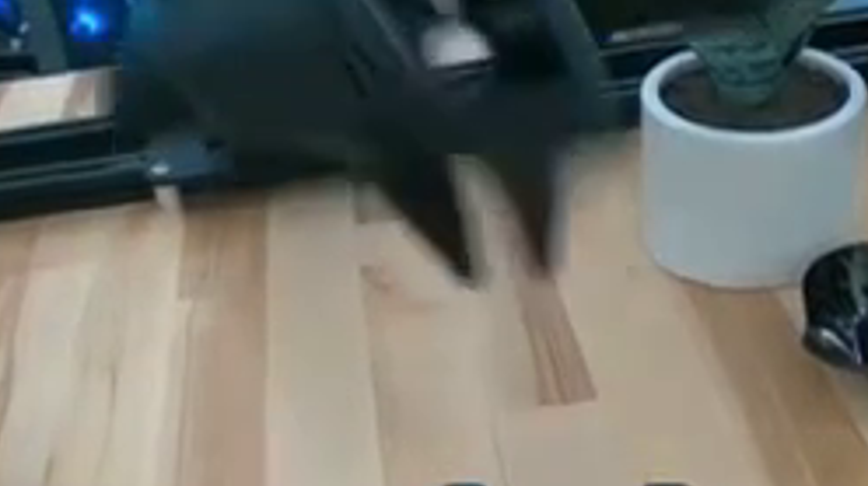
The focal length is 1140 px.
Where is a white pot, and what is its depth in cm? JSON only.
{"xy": [750, 190], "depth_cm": 46.5}
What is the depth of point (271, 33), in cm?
23.5
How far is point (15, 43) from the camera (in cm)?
229.6
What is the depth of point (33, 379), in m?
0.49
